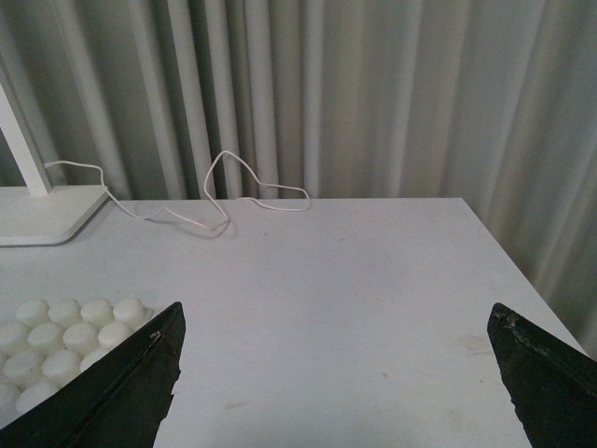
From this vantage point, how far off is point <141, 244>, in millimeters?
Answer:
Close to 489 millimetres.
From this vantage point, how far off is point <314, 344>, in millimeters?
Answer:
Close to 341 millimetres.
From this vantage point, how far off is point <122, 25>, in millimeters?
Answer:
Close to 512 millimetres.
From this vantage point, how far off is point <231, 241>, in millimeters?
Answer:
Close to 493 millimetres.
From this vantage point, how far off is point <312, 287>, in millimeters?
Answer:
Close to 410 millimetres.
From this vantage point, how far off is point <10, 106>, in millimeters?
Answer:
Close to 491 millimetres.
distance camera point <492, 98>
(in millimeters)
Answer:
Depth: 544 millimetres.
